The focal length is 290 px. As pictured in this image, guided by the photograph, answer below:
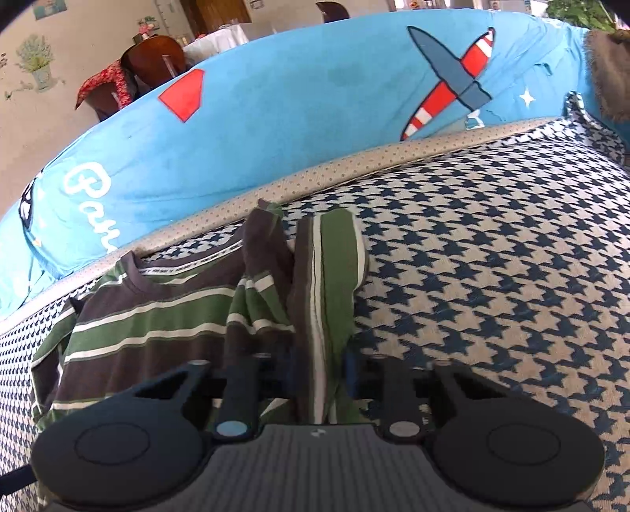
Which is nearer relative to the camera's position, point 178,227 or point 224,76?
point 224,76

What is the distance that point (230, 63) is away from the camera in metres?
0.249

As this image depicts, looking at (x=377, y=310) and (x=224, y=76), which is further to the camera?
(x=224, y=76)

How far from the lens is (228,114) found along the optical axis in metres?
0.272

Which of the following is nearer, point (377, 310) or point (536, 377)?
point (536, 377)

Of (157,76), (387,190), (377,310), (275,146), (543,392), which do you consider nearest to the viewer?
(543,392)

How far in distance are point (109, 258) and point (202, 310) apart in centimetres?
21.7

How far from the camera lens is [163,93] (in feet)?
0.839

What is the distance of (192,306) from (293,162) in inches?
7.25

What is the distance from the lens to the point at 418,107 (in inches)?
10.88

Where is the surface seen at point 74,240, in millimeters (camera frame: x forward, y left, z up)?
(316, 354, 49)

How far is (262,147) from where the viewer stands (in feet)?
0.958

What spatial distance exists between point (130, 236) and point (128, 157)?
0.346 feet

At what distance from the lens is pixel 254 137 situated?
11.26 inches

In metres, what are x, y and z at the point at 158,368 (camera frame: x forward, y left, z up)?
(0.192, 0.121, -0.072)

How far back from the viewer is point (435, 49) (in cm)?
24.2

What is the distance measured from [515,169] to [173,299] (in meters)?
0.346

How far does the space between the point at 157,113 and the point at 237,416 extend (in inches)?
13.24

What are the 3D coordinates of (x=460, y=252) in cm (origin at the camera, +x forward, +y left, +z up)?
(18.9, -10.1, 1.5)

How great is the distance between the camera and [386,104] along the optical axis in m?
0.275

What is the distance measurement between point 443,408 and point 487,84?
1.207ft

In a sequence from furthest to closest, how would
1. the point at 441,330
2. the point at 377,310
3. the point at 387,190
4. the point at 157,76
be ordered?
the point at 157,76
the point at 387,190
the point at 377,310
the point at 441,330

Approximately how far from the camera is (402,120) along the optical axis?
28.4cm
